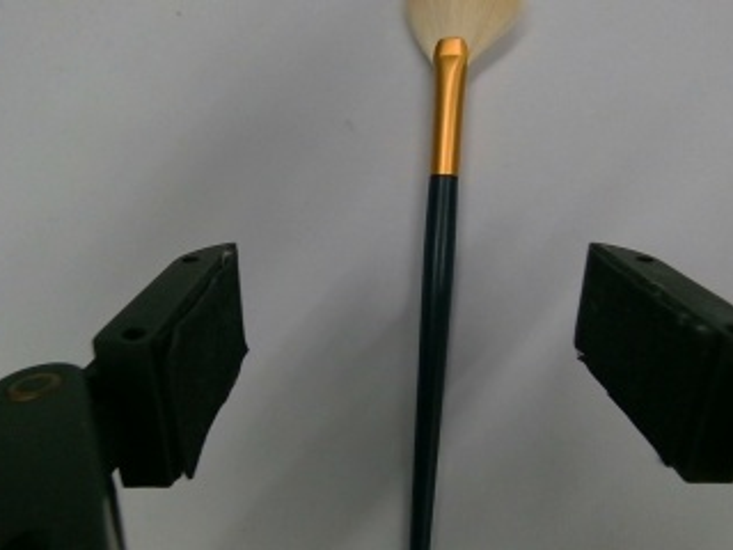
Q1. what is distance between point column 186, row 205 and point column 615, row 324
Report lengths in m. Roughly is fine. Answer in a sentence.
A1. Measured in 3D, the distance from point column 186, row 205 to point column 615, row 324 is 0.11 meters.

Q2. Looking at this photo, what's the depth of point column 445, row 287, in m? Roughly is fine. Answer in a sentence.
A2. As far as I can tell, point column 445, row 287 is 0.13 meters from the camera.

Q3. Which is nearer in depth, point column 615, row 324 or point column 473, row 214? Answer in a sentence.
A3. Comparing how far point column 615, row 324 and point column 473, row 214 are from the camera, the nearer is point column 615, row 324.

